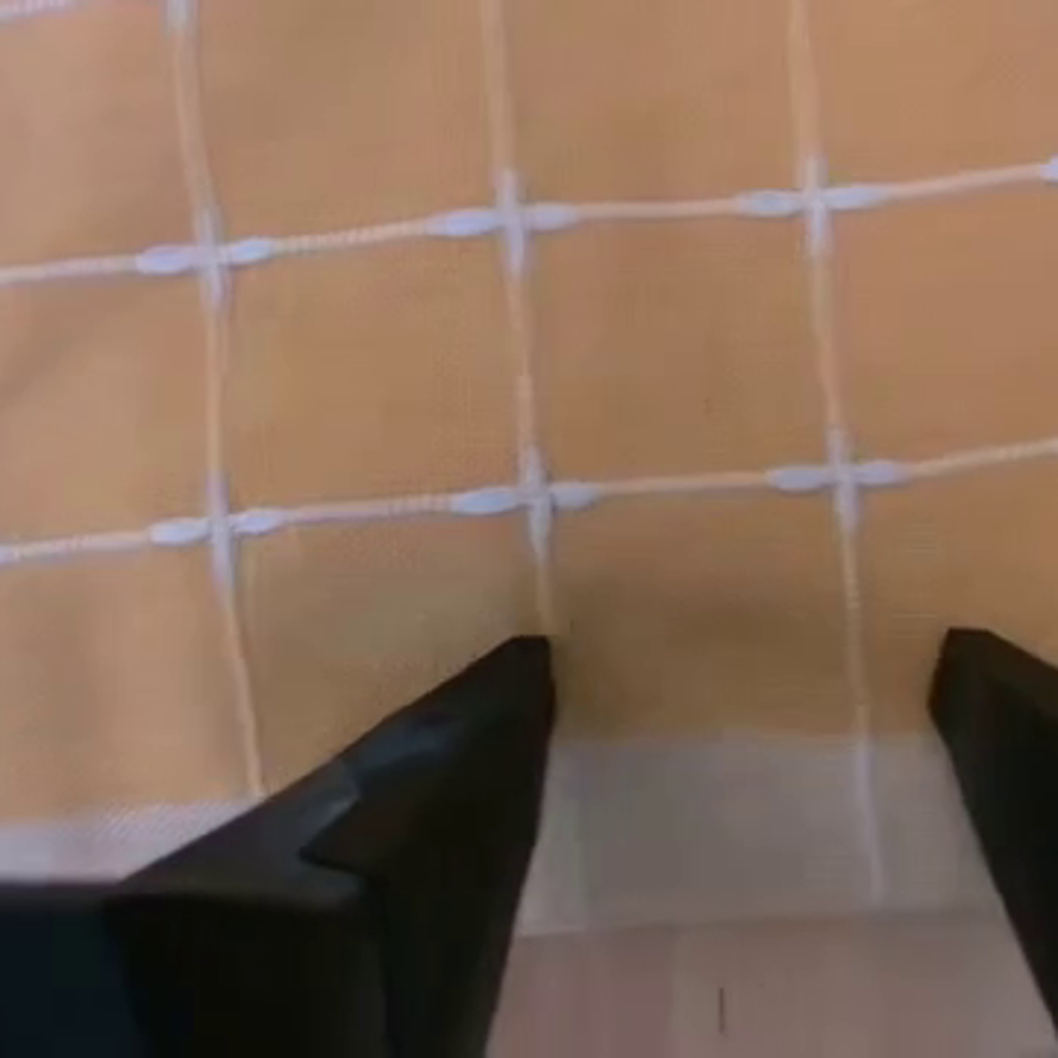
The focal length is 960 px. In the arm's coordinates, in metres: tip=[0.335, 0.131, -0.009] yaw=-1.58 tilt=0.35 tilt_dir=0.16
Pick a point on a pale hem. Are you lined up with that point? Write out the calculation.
Pale hem: pixel (724, 794)
Spot straight below the gripper: (751, 693)
Offset right in the image ~ -0.003 m
Offset up in the image ~ -0.012 m
Image right, in the arm's axes = (cos(yaw), sin(yaw)) = (cos(-1.58), sin(-1.58)) = (-0.009, -1.000)
Image up, in the arm's axes = (-sin(yaw), cos(yaw)) = (1.000, -0.009)
Move = offset right * image right + offset up * image up = -0.003 * (-0.009, -1.000) + (-0.012) * (1.000, -0.009) = (-0.012, 0.003) m
Target = tip + move = (0.335, 0.131) + (-0.012, 0.003) = (0.323, 0.134) m
Length of the move = sqrt((-0.012)**2 + 0.003**2) = 0.012 m
Lined up (within 0.02 m)? 0.012 < 0.02, so yes
